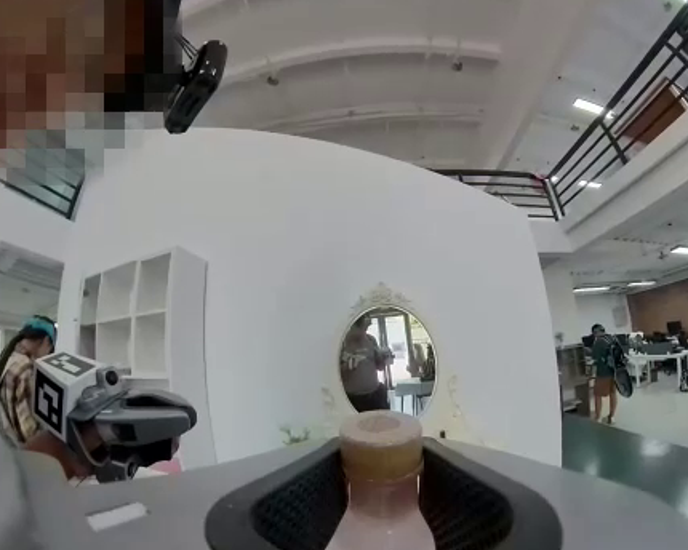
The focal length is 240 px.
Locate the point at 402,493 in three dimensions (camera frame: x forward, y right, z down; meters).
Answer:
(0.070, 0.020, 0.085)

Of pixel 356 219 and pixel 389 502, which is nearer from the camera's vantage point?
pixel 389 502

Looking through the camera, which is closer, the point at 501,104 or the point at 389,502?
the point at 389,502

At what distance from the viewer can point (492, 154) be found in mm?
4675

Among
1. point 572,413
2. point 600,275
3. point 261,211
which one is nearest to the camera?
point 261,211

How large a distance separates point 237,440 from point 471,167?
6.93 metres

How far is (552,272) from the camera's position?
12.145 ft

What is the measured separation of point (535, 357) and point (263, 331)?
1.45m

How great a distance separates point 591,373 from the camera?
2584mm

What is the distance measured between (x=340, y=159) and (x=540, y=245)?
2891 millimetres

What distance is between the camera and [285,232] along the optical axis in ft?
4.52

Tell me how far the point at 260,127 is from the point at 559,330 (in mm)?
7387

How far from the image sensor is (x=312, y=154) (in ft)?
5.03

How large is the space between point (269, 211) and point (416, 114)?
487.1 centimetres

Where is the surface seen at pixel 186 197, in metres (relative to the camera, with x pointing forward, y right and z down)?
(1.655, -1.143, -0.584)

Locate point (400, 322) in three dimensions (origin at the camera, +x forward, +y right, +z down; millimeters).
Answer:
(1123, 271, 225)

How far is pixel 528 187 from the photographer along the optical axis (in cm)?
307.0

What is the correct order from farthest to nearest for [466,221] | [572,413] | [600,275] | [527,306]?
[600,275] → [572,413] → [466,221] → [527,306]

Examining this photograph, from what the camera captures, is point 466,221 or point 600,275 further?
point 600,275

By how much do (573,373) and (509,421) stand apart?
13.014ft

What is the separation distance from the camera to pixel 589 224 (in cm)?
217.4

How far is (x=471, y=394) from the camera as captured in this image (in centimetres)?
94.6

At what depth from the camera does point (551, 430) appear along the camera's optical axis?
32.47 inches
